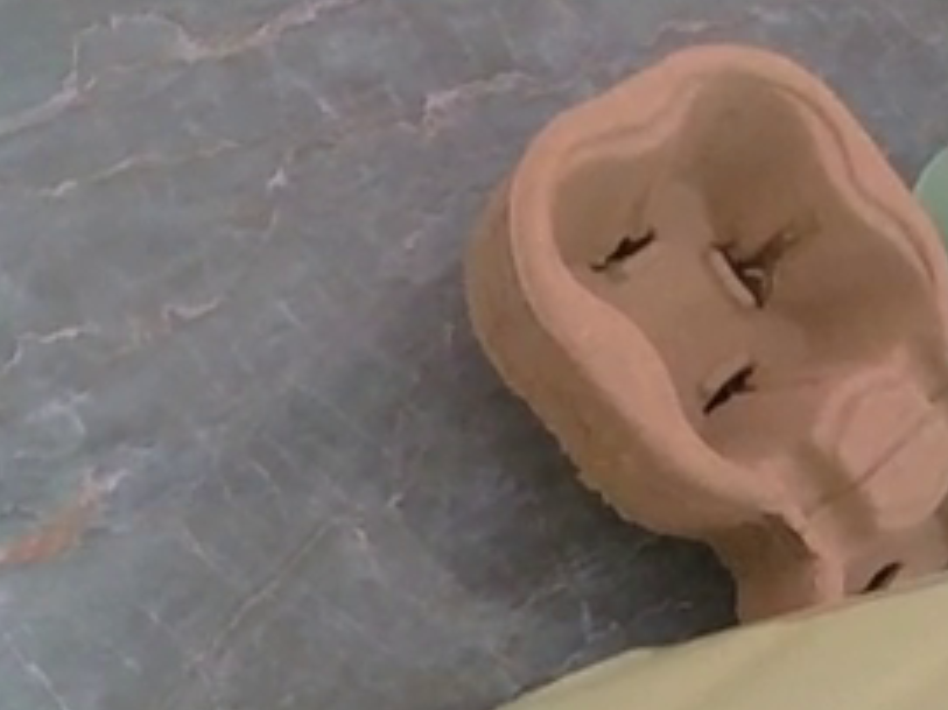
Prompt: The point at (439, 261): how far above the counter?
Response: 0 mm

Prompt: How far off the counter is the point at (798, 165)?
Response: 69 mm

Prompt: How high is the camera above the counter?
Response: 336 mm

